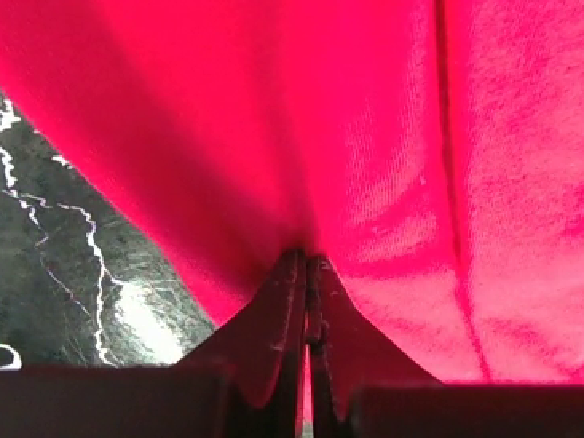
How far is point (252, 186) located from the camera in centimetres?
12.8

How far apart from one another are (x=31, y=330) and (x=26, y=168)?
0.178ft

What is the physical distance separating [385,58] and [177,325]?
9.2 cm

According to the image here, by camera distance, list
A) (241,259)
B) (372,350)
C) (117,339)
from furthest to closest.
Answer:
(117,339) → (241,259) → (372,350)

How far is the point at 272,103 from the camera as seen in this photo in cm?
11.4

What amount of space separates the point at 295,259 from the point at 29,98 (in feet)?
0.21

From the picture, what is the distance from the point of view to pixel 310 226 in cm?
13.5

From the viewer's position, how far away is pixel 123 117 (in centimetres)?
11.5

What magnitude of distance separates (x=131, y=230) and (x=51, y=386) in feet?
0.35

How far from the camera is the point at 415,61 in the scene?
4.37 inches

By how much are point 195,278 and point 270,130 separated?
0.05m

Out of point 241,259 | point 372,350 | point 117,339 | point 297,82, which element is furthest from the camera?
point 117,339

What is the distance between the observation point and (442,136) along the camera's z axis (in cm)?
12.4

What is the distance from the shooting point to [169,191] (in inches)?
5.01

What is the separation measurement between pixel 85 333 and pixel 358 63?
101 mm

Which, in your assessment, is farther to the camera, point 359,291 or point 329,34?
point 359,291

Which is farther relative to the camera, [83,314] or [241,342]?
[83,314]

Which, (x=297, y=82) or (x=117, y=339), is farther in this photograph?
(x=117, y=339)

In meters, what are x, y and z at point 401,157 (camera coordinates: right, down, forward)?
(0.022, -0.012, 0.125)

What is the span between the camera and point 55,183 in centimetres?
12.6

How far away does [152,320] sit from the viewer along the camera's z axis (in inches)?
6.39

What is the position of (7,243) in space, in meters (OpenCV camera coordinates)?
(-0.061, 0.005, 0.137)

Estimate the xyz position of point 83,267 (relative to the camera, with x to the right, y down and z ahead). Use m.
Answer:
(-0.048, 0.011, 0.145)
